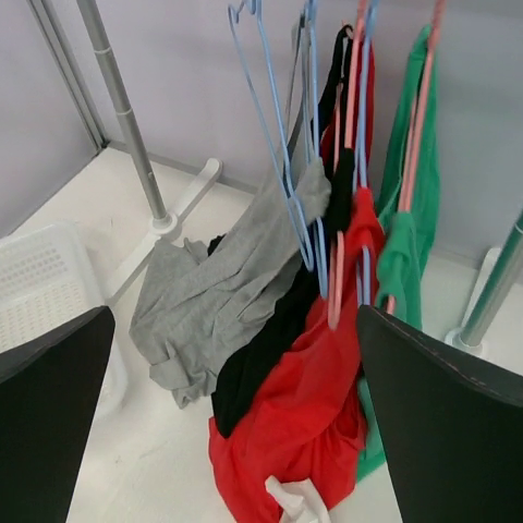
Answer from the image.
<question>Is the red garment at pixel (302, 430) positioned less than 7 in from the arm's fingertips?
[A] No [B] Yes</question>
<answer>[A]</answer>
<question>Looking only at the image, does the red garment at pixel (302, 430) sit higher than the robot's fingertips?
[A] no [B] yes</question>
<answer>[A]</answer>
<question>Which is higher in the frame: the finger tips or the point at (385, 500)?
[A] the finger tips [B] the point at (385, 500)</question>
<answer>[A]</answer>
